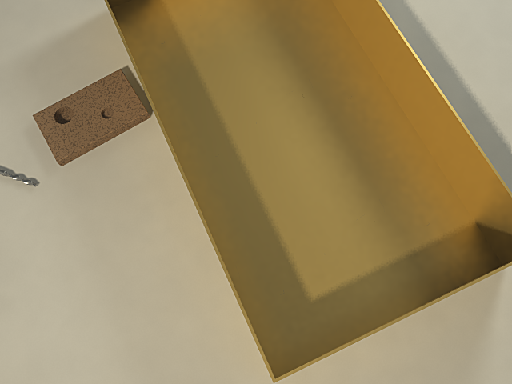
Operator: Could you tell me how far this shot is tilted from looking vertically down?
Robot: 20 degrees
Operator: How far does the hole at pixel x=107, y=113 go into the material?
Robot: 0.004 meters
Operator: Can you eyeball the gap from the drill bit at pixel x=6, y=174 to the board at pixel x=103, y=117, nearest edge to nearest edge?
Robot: 0.023 meters
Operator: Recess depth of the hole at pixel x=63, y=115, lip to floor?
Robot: 0.008 meters
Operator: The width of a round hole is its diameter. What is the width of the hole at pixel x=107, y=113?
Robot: 0.011 meters
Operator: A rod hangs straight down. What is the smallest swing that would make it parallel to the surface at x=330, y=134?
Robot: 90 degrees
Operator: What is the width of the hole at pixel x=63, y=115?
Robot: 0.017 meters
